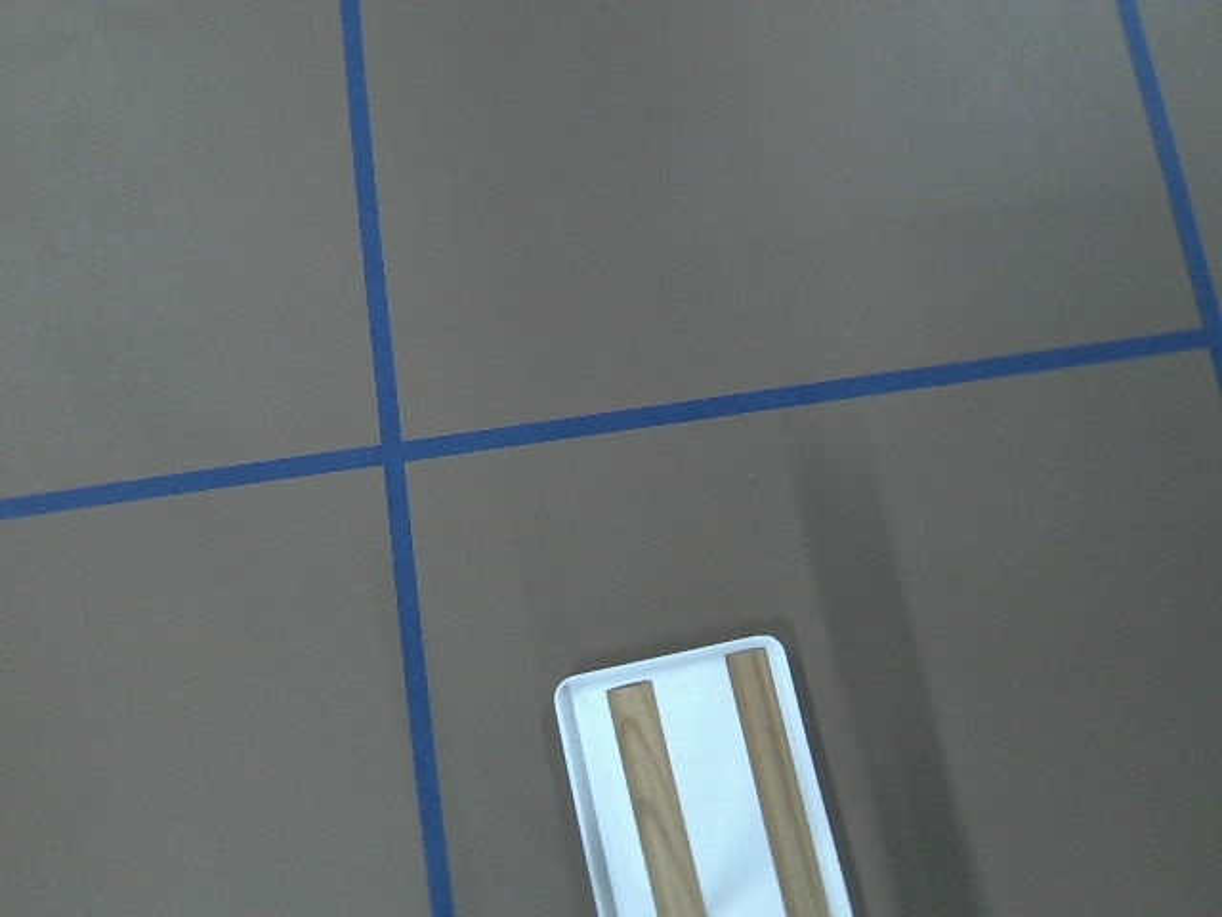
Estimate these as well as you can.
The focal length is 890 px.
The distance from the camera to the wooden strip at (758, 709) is 35 cm.
